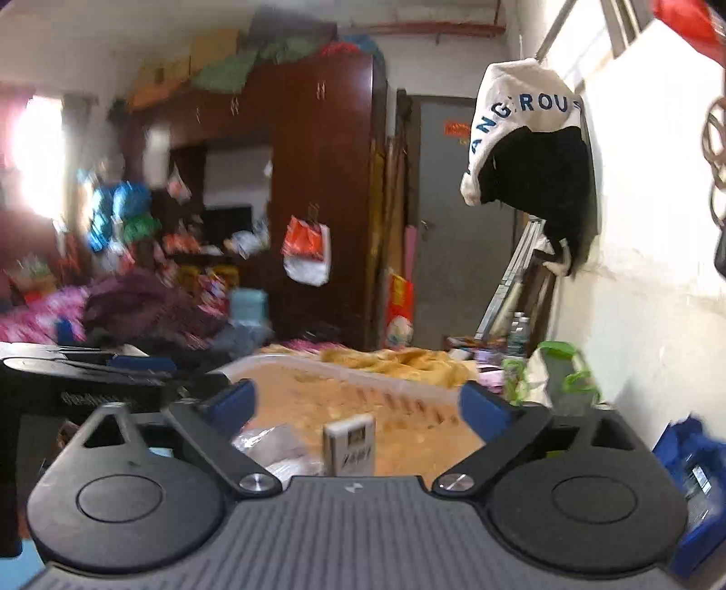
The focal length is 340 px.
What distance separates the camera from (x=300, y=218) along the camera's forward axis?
2.381 meters

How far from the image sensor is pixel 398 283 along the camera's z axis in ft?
8.178

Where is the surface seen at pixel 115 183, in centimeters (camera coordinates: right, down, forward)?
(-243.8, -119.6, 258.0)

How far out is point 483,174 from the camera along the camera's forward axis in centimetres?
103.8

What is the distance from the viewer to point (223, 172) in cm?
289.2

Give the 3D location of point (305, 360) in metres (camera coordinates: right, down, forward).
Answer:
(-0.061, 0.065, 0.378)

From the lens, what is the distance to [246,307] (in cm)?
246.7

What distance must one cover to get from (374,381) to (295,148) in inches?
91.94

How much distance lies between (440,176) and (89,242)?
3267 millimetres

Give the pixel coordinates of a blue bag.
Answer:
(694, 458)

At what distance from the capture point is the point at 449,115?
2253 mm

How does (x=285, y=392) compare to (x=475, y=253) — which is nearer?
(x=285, y=392)

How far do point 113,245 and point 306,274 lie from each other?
1.857 m

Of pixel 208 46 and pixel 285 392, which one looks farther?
pixel 208 46

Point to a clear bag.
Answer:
[272, 442]

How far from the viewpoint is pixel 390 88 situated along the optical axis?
247.4 centimetres

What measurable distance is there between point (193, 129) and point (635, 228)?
3.123 m

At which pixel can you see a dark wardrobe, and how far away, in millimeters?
(317, 204), 2332 millimeters

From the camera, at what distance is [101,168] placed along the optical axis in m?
2.454

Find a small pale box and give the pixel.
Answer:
(349, 447)

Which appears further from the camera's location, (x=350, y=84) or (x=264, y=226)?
(x=264, y=226)
